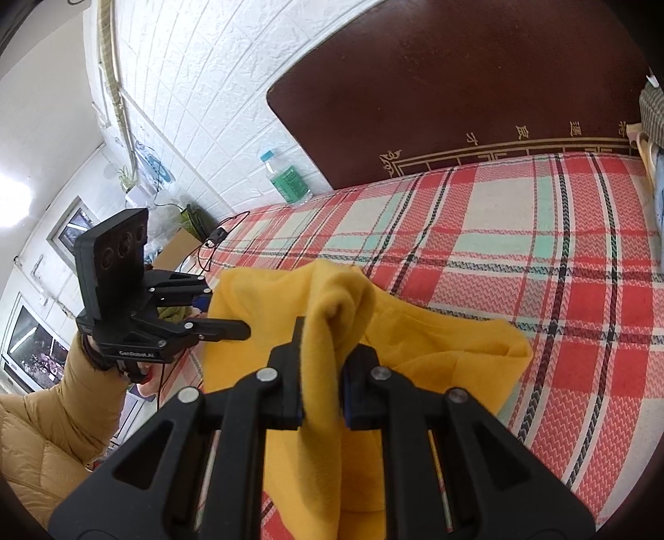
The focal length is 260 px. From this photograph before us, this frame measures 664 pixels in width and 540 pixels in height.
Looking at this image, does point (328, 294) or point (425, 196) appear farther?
point (425, 196)

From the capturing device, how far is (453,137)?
0.906 feet

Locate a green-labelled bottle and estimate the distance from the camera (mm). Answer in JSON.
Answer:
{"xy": [286, 179], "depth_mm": 560}

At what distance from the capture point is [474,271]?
188 mm

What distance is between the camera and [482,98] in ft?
0.679

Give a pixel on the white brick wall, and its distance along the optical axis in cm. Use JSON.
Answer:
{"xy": [199, 104], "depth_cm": 53.6}

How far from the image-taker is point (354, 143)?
15.44 inches

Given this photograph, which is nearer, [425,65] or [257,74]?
[425,65]

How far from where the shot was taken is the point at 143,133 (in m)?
0.889

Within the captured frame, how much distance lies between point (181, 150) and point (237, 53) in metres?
0.614

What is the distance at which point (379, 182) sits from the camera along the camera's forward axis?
41.3 centimetres

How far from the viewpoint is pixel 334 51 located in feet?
0.858

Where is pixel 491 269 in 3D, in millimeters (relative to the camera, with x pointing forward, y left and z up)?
(177, -140, -7)

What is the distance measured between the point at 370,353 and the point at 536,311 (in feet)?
0.453

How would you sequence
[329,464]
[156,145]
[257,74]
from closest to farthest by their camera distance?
1. [329,464]
2. [257,74]
3. [156,145]

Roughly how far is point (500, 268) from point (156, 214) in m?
1.404

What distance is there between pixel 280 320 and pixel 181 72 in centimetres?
69.2

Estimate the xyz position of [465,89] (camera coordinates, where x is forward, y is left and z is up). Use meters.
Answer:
(0.211, -0.167, 0.199)

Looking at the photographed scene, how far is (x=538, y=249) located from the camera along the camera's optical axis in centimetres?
15.2
